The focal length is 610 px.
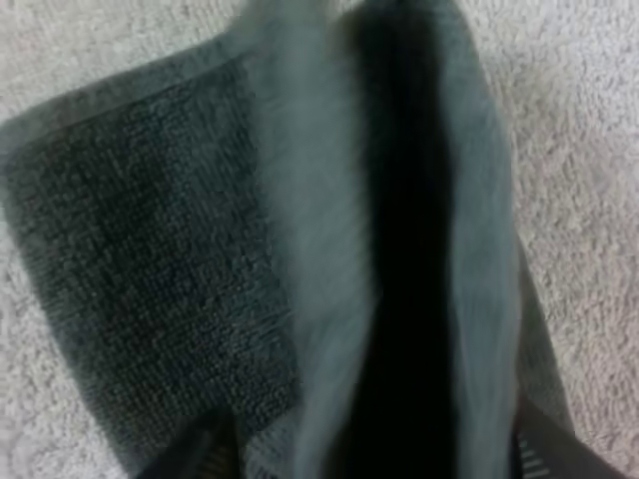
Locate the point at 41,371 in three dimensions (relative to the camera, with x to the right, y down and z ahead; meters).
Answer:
(-0.080, 0.033, 0.167)

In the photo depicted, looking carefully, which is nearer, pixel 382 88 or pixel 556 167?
pixel 382 88

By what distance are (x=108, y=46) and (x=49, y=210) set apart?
0.044m

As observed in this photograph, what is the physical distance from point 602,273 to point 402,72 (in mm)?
89

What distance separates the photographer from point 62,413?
0.169 metres

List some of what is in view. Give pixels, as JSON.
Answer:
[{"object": "towel", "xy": [329, 250]}]

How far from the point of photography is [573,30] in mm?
153

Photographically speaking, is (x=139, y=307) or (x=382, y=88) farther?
(x=139, y=307)

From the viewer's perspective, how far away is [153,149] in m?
0.120

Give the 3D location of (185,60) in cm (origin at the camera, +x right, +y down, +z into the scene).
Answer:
(-3.2, -4.1, 13.3)

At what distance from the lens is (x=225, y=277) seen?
162 millimetres

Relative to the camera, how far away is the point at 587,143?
0.160 meters

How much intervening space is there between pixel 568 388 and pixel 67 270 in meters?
0.140

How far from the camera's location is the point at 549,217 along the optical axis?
6.44 inches

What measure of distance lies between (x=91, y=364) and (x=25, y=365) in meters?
0.018

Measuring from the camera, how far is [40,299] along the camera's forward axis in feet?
0.536

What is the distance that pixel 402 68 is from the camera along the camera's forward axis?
0.375 feet

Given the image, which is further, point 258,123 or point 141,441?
point 141,441
